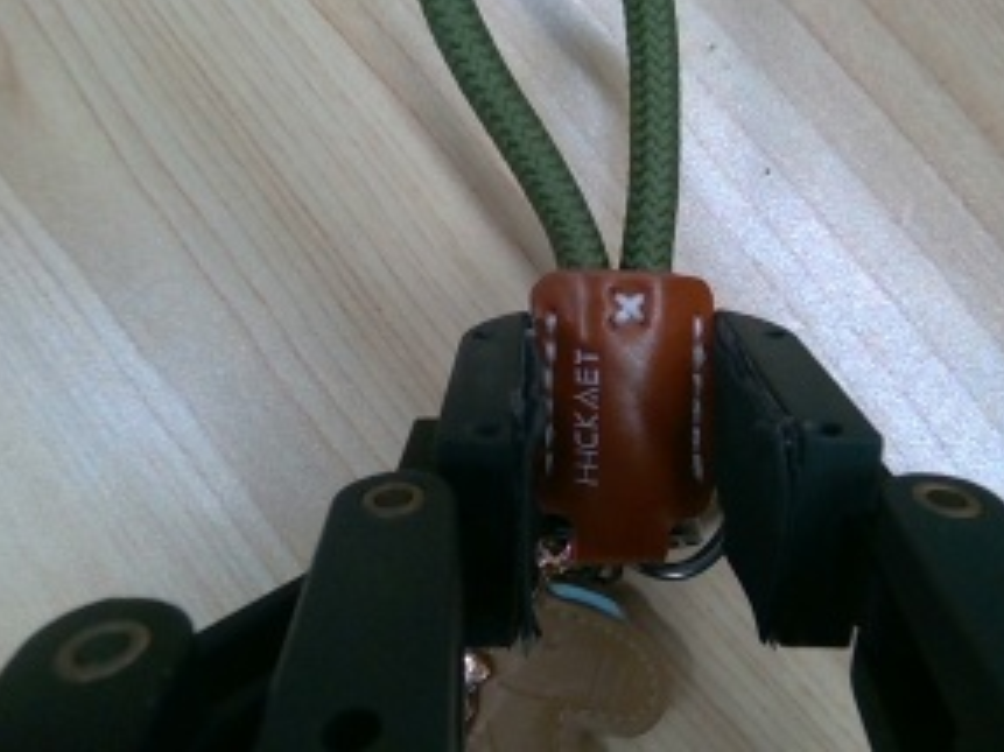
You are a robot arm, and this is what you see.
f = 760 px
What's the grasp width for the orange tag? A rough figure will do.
I'd put it at 2 centimetres.

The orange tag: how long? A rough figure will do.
Around 3 centimetres long.

